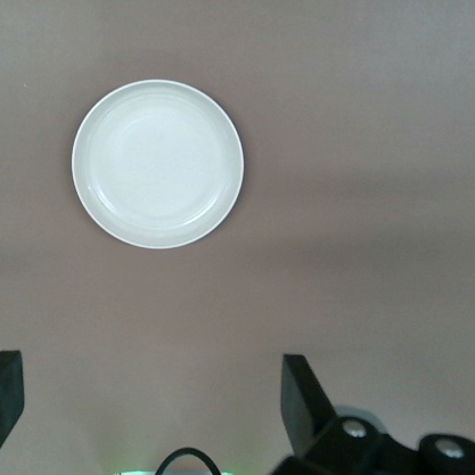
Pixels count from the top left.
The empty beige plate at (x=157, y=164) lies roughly 38.3 cm from the fingertips.
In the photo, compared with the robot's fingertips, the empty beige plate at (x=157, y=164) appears higher.
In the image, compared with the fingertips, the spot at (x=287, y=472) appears lower.
